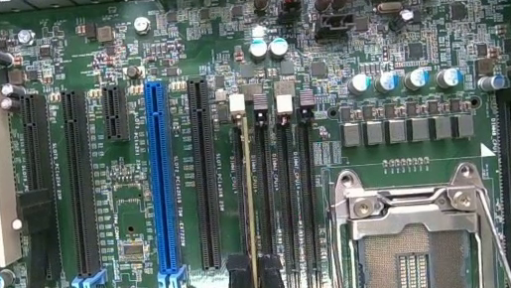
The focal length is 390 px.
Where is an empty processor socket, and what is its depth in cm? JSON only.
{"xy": [414, 265], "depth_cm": 18.5}
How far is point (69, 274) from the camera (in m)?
0.197
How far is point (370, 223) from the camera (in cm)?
18.3
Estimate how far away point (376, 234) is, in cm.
18.3
